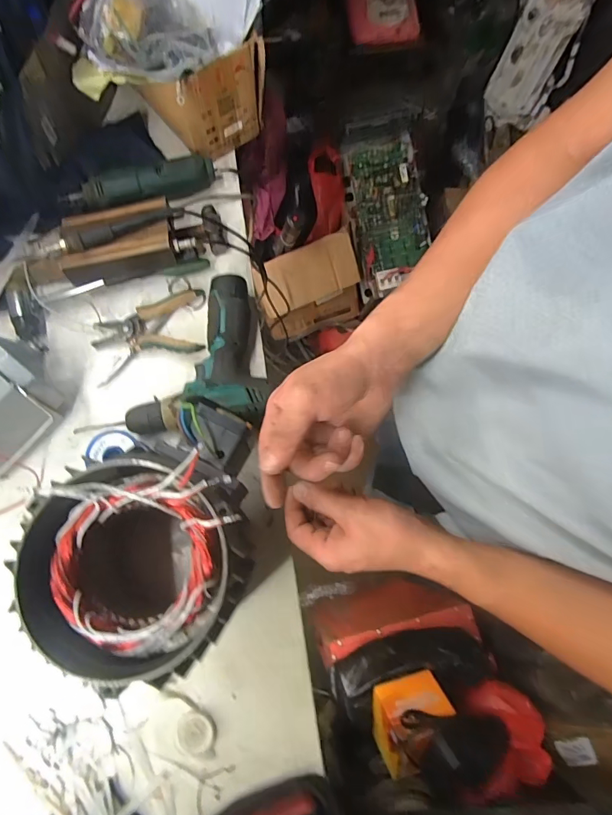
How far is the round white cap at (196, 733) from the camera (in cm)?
47.3
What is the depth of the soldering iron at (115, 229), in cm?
54.5
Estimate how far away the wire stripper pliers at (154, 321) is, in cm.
58.5
